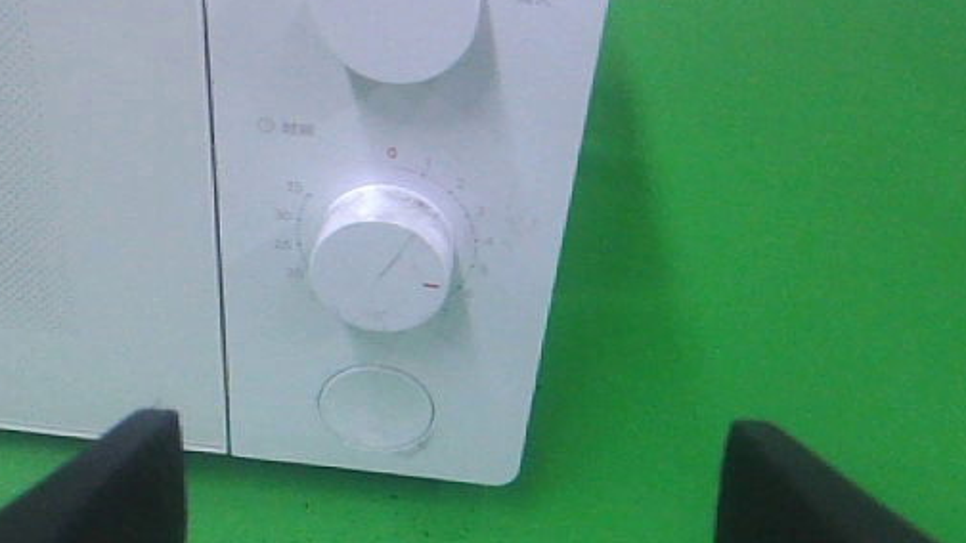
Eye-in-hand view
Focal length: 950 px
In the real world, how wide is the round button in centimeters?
About 3.5 centimeters.
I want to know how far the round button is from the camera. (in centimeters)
About 28.9 centimeters.
